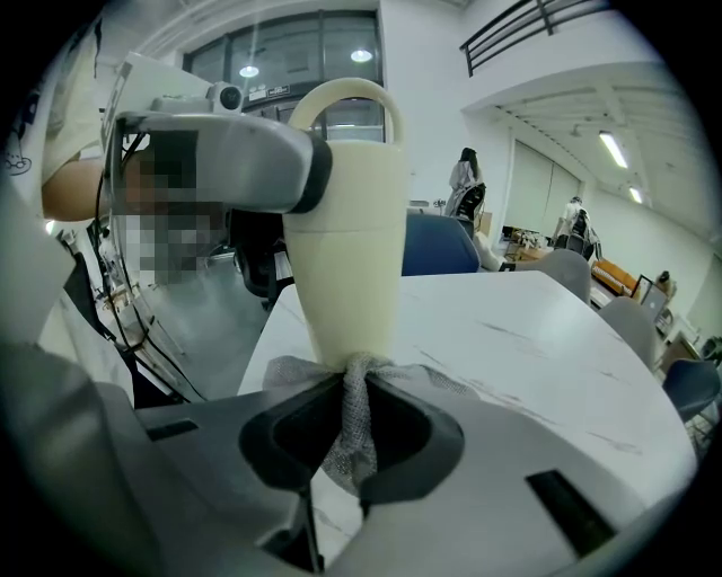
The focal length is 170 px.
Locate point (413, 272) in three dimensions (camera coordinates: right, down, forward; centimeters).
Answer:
(25.3, -8.8, 73.6)

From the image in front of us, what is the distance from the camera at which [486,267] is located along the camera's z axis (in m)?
2.315

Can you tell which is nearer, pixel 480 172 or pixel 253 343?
pixel 253 343

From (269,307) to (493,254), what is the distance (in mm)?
3177

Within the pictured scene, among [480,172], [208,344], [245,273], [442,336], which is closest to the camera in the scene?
[442,336]

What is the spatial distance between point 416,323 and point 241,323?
156.6 centimetres

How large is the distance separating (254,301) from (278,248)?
103.8cm

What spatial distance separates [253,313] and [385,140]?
291.7 centimetres

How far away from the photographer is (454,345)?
7.82 inches

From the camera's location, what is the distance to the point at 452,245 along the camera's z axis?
0.691 metres

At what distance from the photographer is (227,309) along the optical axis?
1486mm

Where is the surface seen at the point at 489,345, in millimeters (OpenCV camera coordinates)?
(178, 72, 190)

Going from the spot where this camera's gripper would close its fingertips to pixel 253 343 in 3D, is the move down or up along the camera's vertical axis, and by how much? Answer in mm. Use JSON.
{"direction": "down", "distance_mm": 343}

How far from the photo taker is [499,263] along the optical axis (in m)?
2.210

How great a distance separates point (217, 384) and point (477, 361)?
136.9 cm

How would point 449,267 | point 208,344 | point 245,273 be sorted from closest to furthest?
point 449,267
point 245,273
point 208,344

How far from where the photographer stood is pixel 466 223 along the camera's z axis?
1651 mm

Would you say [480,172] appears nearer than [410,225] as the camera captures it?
No

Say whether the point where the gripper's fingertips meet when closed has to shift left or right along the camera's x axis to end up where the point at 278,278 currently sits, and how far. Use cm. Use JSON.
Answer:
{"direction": "left", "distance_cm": 42.6}

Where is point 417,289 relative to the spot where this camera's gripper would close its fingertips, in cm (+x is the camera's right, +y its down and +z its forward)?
(12.0, -5.8, 19.9)

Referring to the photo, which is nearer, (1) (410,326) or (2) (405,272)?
(1) (410,326)

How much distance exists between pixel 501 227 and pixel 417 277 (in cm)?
365.2

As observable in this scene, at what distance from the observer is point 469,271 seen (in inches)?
26.86

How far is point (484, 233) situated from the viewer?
8.613ft

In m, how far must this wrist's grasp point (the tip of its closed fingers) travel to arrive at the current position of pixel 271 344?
0.157

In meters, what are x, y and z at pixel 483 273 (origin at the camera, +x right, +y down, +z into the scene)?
(0.293, -0.043, 0.340)

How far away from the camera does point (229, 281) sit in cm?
196.4
